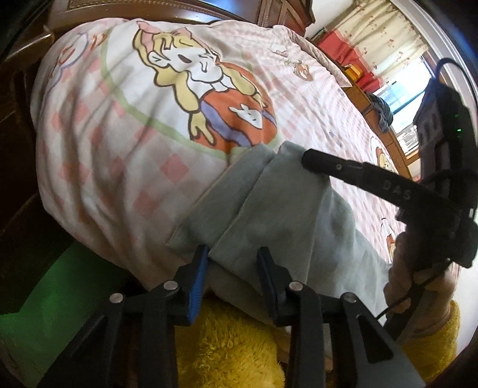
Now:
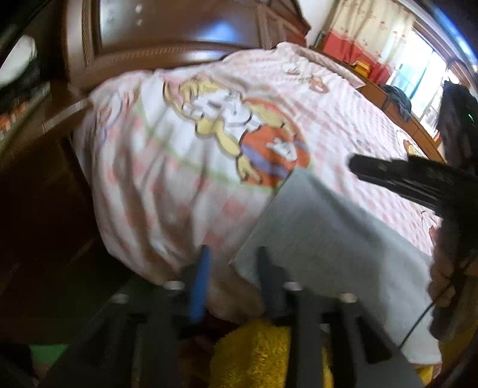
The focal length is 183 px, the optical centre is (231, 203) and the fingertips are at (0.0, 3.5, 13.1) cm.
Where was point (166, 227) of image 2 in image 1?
[98, 183]
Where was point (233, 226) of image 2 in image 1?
[171, 189]
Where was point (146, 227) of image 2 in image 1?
[79, 182]
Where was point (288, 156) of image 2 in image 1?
[252, 123]
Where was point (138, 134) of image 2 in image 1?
[92, 75]
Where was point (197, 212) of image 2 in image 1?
[132, 167]
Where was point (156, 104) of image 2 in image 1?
[122, 47]
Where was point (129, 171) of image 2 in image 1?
[73, 116]
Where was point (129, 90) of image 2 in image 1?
[99, 32]
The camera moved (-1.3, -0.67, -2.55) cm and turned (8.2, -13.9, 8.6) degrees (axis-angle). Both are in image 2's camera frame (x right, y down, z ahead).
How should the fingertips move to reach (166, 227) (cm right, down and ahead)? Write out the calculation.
Match in image 1: (98, 183)
Lens distortion: too large to triangulate
Depth by eye ≈ 16.9 cm
Right of the camera ≈ -6.3 cm
Down from the camera ≈ 2.3 cm
From the fingertips = (right, down, depth) - fingertips = (-6.3, 2.3, 16.9) - (0.0, 3.5, 13.1) = (-6.3, -1.2, 3.8) cm
If I closed now, would that point be between the fingertips? no
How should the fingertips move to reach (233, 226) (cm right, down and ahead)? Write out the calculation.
Match in image 1: (171, 189)
Lens distortion: too large to triangulate
Depth by eye ≈ 15.4 cm
Right of the camera = (x - centre x) × depth / focal length = (233 - 231) × 15.4 / 183 = 0.2 cm
Down from the camera = (y - centre y) × depth / focal length = (226 - 203) × 15.4 / 183 = 1.9 cm
From the fingertips = (right, down, depth) - fingertips = (0.2, 1.9, 15.4) - (0.0, 3.5, 13.1) = (0.2, -1.6, 2.3) cm
If I closed now, would that point be between the fingertips? no
